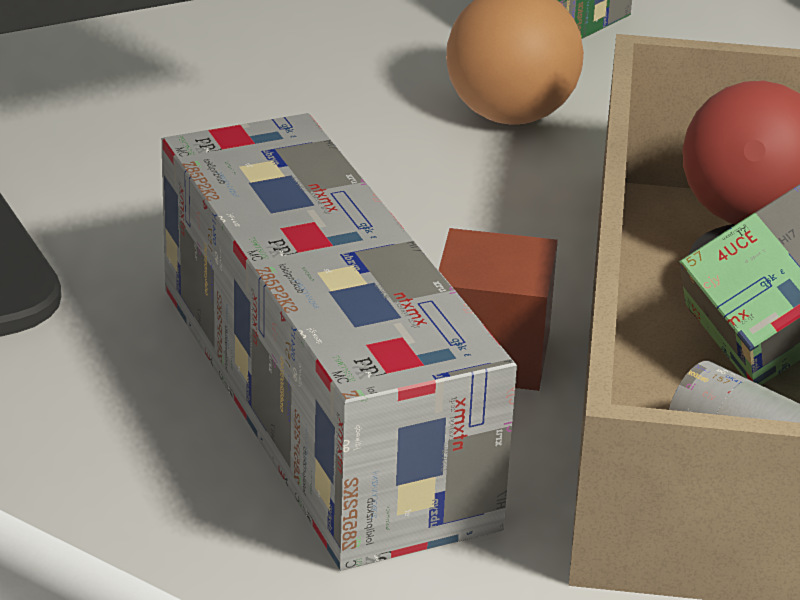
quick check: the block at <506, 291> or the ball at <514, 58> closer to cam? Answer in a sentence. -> When the block at <506, 291> and the ball at <514, 58> are compared by distance to the camera, the closer is the block.
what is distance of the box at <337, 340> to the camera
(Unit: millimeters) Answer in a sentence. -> The box at <337, 340> lies at roughly 778 millimeters from the camera.
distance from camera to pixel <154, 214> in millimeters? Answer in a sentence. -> From where the picture was taken, pixel <154, 214> is about 994 millimeters away.
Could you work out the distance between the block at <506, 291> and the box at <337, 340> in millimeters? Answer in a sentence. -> Going straight from the block at <506, 291> to the box at <337, 340> covers 110 millimeters.
